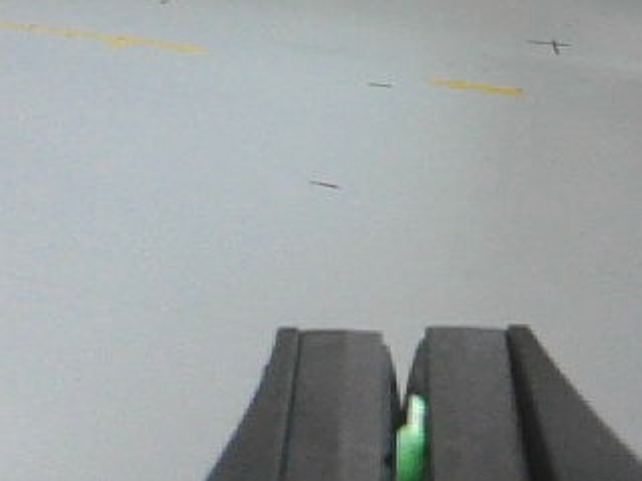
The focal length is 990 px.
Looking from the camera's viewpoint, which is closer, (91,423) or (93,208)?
(91,423)

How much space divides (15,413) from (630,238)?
130.1cm

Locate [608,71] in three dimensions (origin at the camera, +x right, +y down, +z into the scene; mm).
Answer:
(889, -521, 2987)

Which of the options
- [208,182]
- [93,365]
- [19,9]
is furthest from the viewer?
[19,9]

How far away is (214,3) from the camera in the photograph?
3299mm

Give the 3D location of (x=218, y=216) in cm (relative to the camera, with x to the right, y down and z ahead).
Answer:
(-22.1, -5.4, 217.9)

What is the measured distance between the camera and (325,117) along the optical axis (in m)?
2.60

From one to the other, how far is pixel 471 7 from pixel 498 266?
1.61 meters

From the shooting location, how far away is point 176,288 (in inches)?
76.97

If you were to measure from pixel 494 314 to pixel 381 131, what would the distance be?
795 mm

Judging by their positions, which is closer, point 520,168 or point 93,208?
point 93,208

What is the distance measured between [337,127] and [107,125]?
57.3 cm

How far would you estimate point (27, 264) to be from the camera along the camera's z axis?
79.05 inches

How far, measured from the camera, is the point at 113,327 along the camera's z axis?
1852 millimetres

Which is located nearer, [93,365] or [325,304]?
[93,365]

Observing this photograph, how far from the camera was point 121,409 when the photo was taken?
5.507 feet

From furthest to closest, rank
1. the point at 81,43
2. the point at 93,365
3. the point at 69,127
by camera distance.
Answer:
the point at 81,43, the point at 69,127, the point at 93,365

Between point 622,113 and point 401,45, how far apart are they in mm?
735

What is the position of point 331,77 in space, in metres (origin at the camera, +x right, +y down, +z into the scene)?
(0.027, -0.468, 2.831)

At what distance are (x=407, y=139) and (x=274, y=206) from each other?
0.47 metres

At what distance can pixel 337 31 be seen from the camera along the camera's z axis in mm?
3133

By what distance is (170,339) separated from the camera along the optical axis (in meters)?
1.83

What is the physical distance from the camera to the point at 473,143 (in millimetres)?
2525
